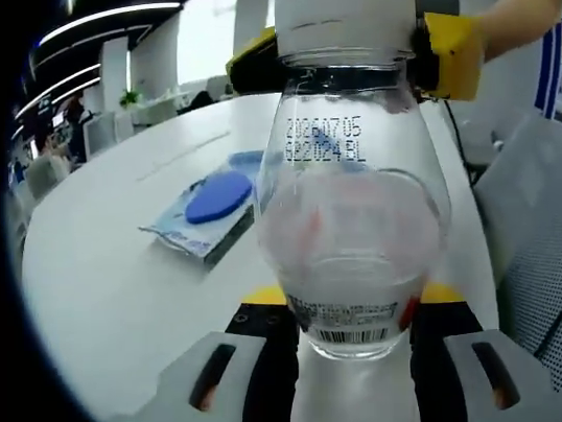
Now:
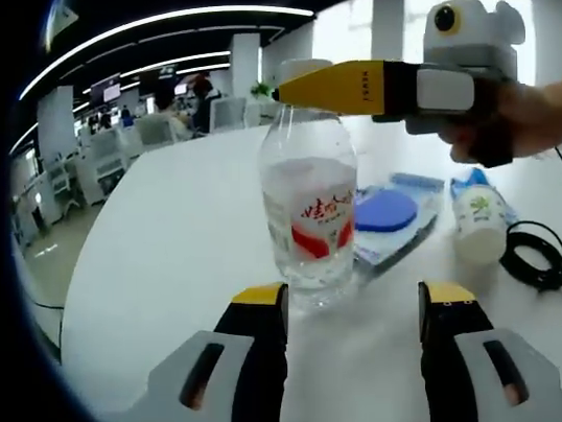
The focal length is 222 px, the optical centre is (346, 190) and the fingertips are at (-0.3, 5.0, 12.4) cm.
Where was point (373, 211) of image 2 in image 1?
[206, 200]
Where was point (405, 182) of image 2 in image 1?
[245, 160]
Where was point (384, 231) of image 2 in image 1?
[218, 218]
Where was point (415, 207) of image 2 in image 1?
[249, 184]
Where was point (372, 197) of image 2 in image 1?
[208, 186]
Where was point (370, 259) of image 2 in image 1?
[198, 252]
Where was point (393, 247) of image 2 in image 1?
[223, 232]
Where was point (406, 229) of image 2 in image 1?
[239, 209]
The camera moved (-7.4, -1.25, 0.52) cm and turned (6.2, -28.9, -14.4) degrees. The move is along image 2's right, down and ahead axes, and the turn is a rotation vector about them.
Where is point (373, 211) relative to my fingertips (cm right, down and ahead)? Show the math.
In image 1: (206, 200)
Lens distortion: too large to triangulate
Depth ≈ 28.4 cm
Right of the camera = (x - centre x) · depth / focal length = (373 - 346) · 28.4 / 222 = 3.5 cm
Down from the camera = (y - centre y) · depth / focal length = (211 - 190) · 28.4 / 222 = 2.7 cm
Offset = (right, down, depth) - fingertips = (3.5, 2.7, 28.4) - (-0.3, 5.0, 12.4) = (3.8, -2.3, 16.0) cm
If I closed now, would that point be between the fingertips? no
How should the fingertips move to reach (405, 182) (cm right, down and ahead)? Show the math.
In image 1: (245, 160)
Lens distortion: too large to triangulate
Depth ≈ 36.0 cm
Right of the camera ≈ 9.9 cm
Down from the camera ≈ -1.4 cm
Offset = (right, down, depth) - fingertips = (9.9, -1.4, 36.0) - (-0.3, 5.0, 12.4) = (10.2, -6.4, 23.6) cm
If I closed now, would that point be between the fingertips? no
